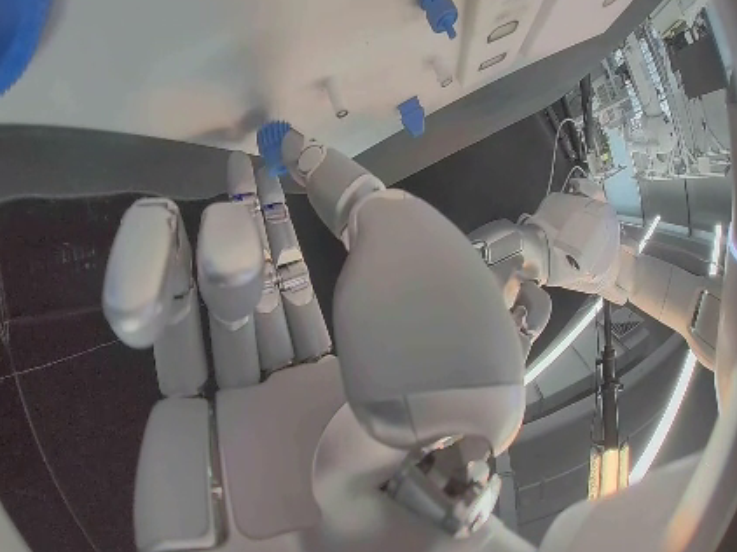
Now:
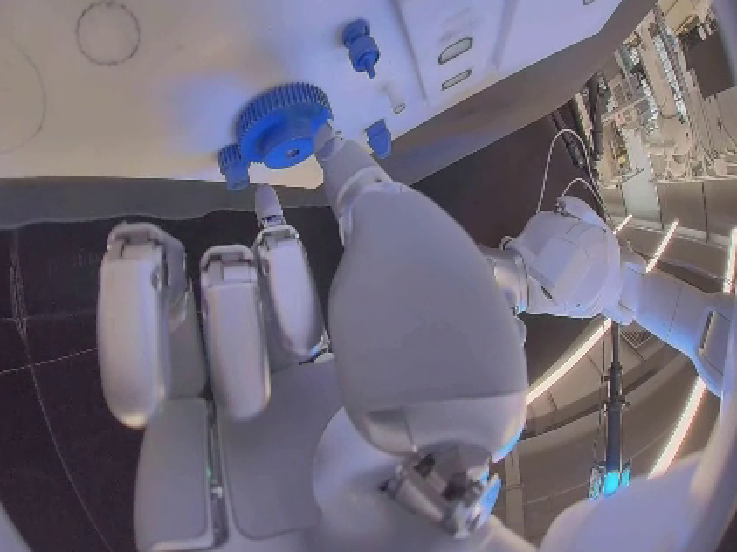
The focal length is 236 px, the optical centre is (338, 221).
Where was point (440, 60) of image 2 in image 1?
[489, 38]
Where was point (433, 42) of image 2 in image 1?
[491, 19]
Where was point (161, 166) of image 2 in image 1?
[182, 125]
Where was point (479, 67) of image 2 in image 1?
[513, 52]
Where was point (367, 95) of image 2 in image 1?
[413, 67]
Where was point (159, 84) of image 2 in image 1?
out of view
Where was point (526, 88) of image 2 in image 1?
[536, 79]
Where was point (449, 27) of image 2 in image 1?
[507, 7]
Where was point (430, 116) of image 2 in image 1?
[453, 99]
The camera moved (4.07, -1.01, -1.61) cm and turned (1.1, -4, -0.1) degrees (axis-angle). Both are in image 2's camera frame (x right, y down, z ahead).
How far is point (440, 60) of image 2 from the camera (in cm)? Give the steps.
Match in image 1: (489, 38)
Lens distortion: too large to triangulate
Depth by eye ≈ 12.8 cm
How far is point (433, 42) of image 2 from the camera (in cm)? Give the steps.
Match in image 1: (491, 19)
Lens distortion: too large to triangulate
Depth by eye ≈ 11.1 cm
